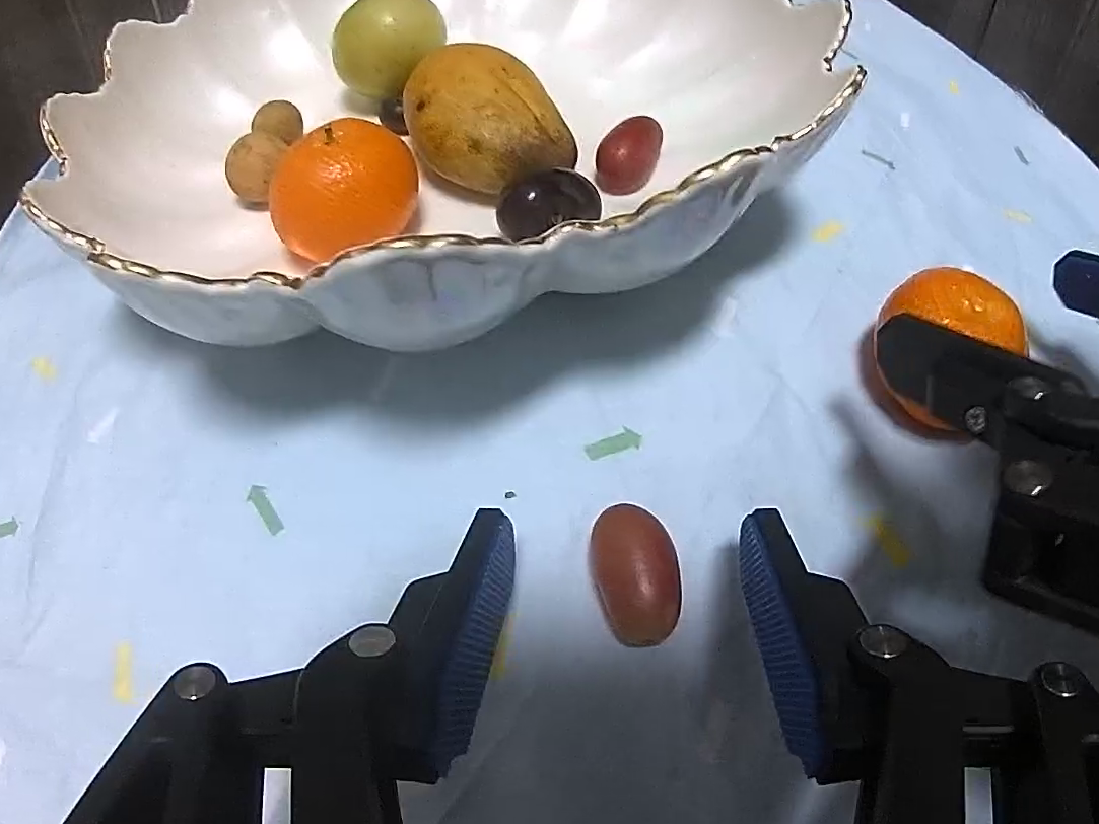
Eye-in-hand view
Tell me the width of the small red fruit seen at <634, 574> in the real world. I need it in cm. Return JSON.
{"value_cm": 1.9}
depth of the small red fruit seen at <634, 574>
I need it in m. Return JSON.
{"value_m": 0.120}
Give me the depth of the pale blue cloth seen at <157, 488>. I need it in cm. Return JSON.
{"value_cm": 13.1}
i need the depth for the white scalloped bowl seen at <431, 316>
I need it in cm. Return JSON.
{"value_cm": 11.3}
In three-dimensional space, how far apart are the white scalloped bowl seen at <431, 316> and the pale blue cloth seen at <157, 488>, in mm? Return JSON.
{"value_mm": 101}
